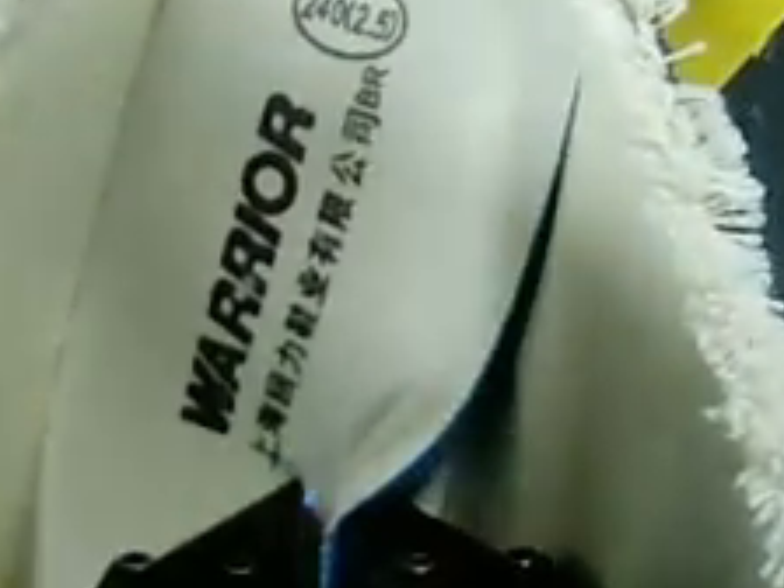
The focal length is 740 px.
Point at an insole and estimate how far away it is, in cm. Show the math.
Position in the image: (348, 106)
Endpoints: (93, 241), (492, 349)
Apparent size = √((492 - 93)² + (349 - 241)²) = 413 px
Real size ≈ 5.7 cm
Depth = focal length · real size / apparent size = 740 · 5.7 / 413 = 10.2 cm
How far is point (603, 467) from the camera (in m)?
0.078
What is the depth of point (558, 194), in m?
0.089
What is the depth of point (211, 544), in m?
0.087
